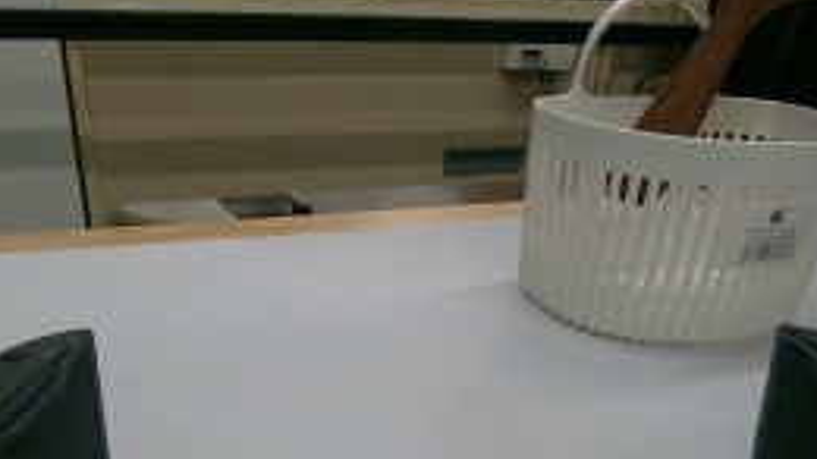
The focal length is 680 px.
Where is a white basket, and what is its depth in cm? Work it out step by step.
Pixel: (670, 262)
Edges: (542, 98), (803, 289)
Size in the image = sqrt((803 - 542)^2 + (289 - 98)^2) = 323 px
Physical size: about 15.8 cm
Distance from the camera = focal length * physical size / size in the image = 680 * 15.8 / 323 = 33.3 cm
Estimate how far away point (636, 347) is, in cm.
32.9
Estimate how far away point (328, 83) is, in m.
1.442
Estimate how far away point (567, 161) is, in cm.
31.9
